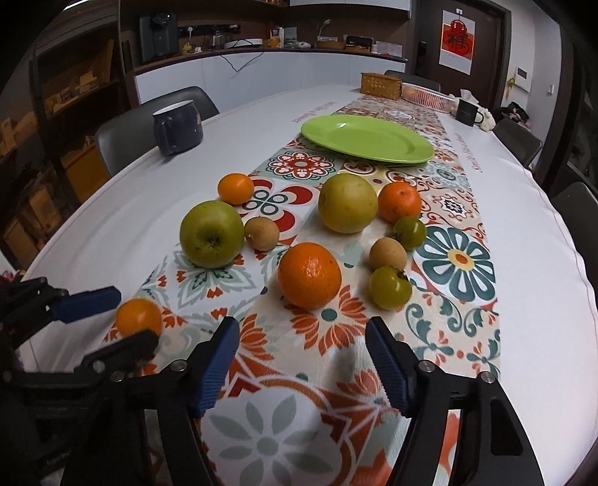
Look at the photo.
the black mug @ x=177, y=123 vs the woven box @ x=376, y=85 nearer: The black mug
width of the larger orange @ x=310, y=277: 1.4 inches
